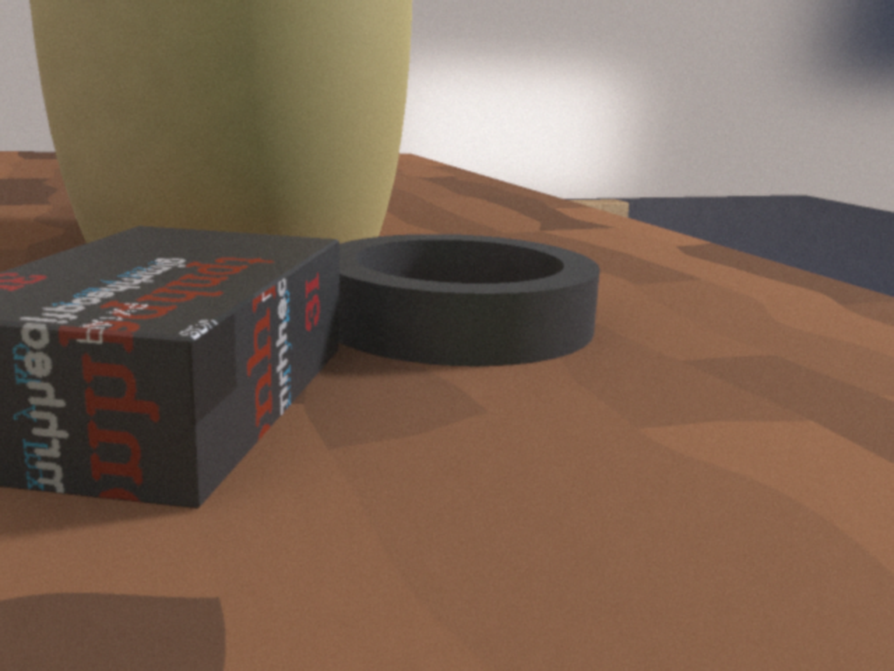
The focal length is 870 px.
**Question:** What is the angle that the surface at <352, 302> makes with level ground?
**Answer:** 90 degrees

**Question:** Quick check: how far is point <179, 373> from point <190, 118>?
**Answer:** 19.8 centimeters

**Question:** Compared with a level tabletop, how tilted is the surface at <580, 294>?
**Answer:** 90 degrees

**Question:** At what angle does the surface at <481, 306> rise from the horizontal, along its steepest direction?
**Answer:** 90 degrees

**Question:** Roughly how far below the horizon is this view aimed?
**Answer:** 17 degrees

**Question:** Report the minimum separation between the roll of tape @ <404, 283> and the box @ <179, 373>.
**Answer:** 0.6 centimeters

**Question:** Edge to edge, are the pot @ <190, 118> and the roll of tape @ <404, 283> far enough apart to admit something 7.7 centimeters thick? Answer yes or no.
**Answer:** no

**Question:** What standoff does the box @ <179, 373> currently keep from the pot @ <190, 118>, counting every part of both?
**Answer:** 7.3 centimeters

